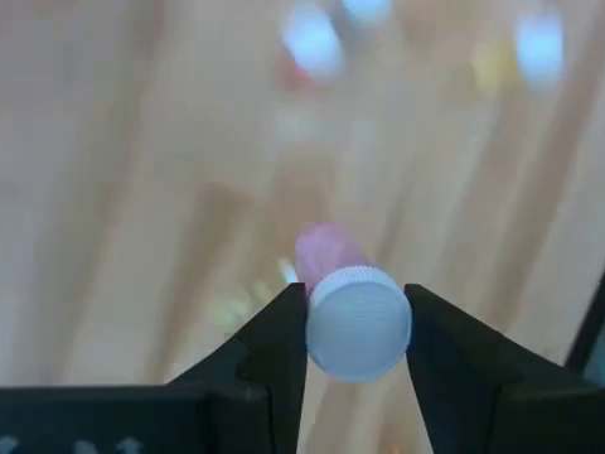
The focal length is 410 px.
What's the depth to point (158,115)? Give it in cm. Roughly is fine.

About 26 cm

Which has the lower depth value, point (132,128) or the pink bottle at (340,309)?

The pink bottle at (340,309)

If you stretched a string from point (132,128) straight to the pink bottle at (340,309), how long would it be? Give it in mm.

About 221 mm

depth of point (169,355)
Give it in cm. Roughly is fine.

About 28 cm

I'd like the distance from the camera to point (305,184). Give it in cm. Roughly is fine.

About 28 cm

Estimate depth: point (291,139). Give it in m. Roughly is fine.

About 0.27 m

